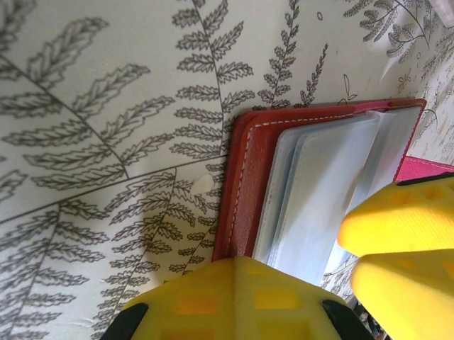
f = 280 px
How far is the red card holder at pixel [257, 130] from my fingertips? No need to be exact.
Approx. 5 centimeters
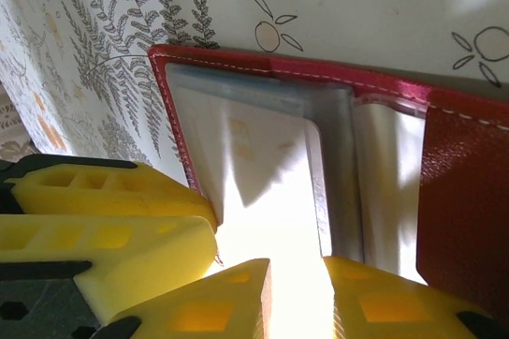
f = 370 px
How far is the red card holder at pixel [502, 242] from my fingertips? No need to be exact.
Approx. 5 centimeters
